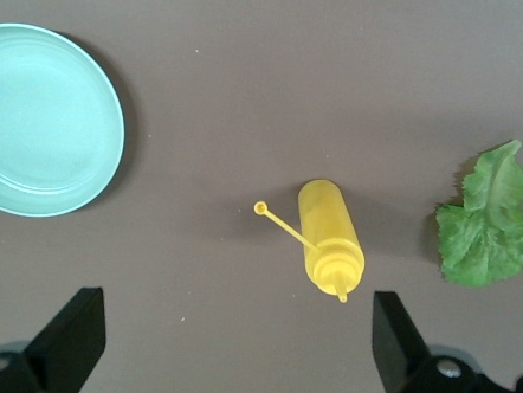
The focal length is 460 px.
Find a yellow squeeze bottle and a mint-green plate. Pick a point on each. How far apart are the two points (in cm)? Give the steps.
Yellow squeeze bottle: pixel (334, 257), depth: about 35.3 cm
Mint-green plate: pixel (24, 114), depth: about 47.4 cm
Difference across the image: about 32.8 cm
Depth difference = 47.4 - 35.3 = 12.1 cm
Distance = sqrt(difference across the image^2 + depth difference^2) = sqrt(32.8^2 + 12.1^2) = 35.0 cm
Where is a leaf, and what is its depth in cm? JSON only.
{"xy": [486, 236], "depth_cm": 49.9}
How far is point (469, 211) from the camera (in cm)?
48.8
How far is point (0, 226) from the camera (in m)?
0.513
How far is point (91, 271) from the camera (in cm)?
52.7
